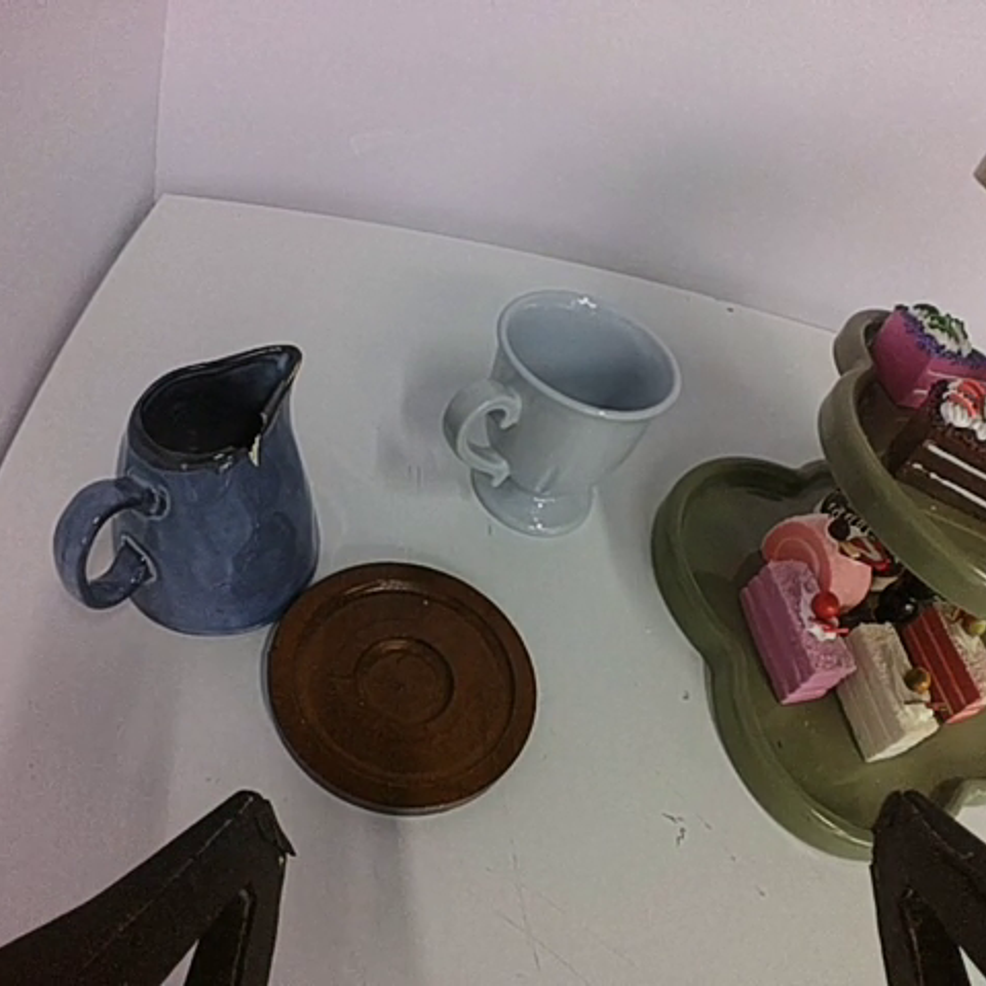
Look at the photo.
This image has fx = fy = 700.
[request] Scanning the picture right to left like Arabic text, which would you reach first, the dark blue mug at (202, 504) or the pale mug at (563, 411)?
[reply] the pale mug
[request] Suppose the dark blue mug at (202, 504) is pushed on its left side, camera view. Does it slide toward the pale mug at (563, 411)?
[reply] yes
